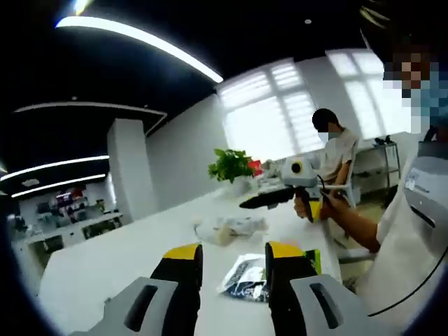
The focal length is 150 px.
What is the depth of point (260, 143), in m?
2.499
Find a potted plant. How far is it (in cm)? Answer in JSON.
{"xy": [231, 167], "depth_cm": 110.0}
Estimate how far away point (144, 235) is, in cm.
55.9
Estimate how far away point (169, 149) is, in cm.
327.8
